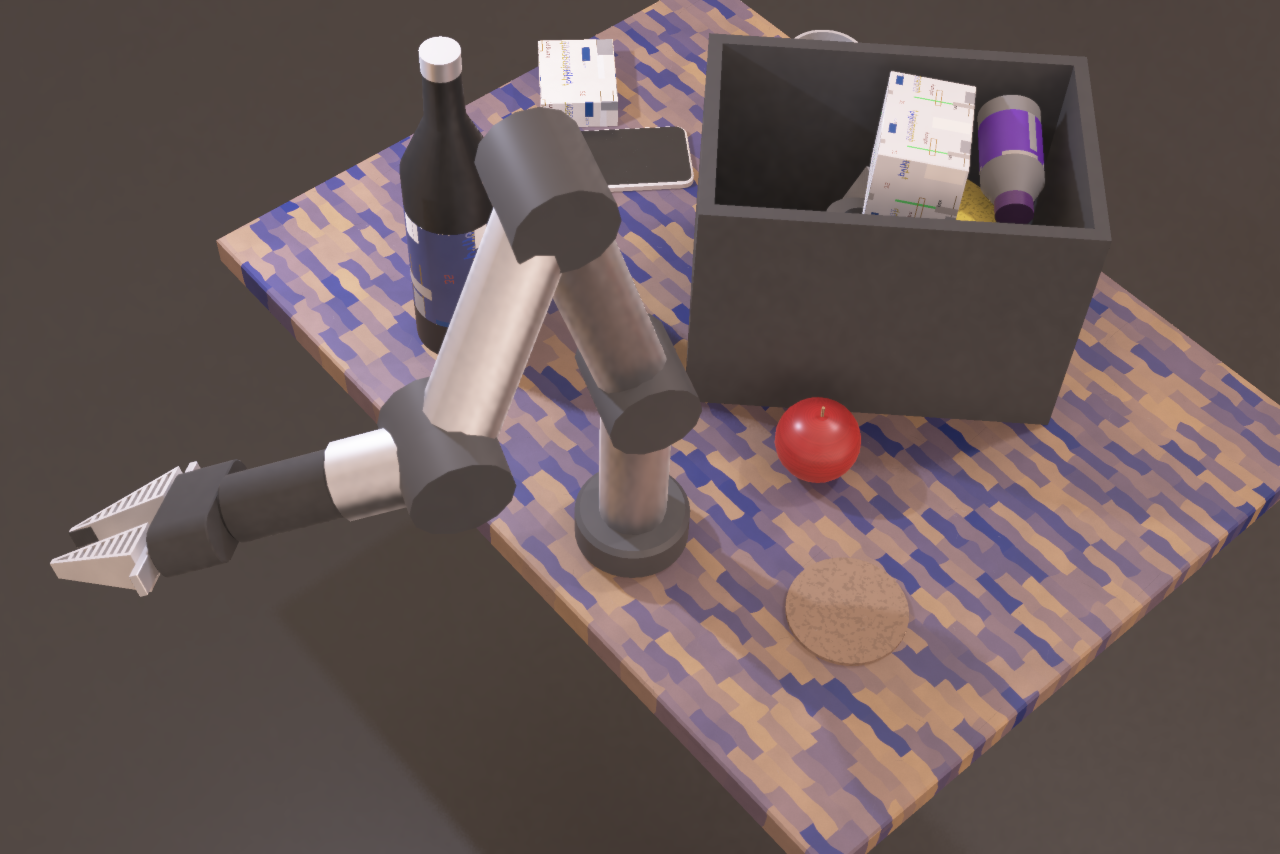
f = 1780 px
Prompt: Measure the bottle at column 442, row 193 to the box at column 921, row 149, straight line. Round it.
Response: 0.4 metres

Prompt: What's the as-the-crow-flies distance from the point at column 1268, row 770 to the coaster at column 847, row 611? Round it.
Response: 1.0 metres

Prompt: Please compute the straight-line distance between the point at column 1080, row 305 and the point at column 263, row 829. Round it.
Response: 1.2 metres

